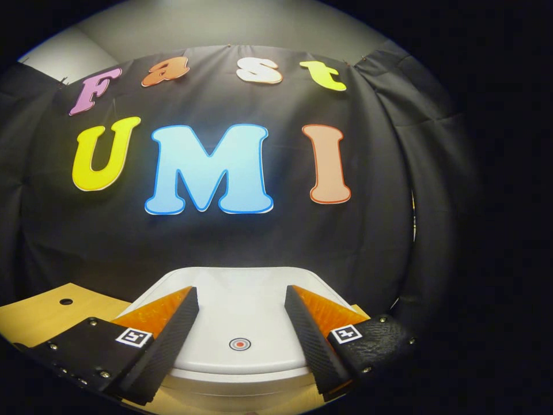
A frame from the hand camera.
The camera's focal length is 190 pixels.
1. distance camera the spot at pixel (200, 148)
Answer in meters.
0.442 meters
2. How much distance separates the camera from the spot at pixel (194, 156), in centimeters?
43.6 centimeters
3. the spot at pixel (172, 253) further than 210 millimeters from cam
yes
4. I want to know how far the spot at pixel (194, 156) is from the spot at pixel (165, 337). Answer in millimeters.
472 millimeters
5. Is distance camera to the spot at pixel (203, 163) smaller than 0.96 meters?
yes
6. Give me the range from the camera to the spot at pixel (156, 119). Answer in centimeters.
42.5 centimeters
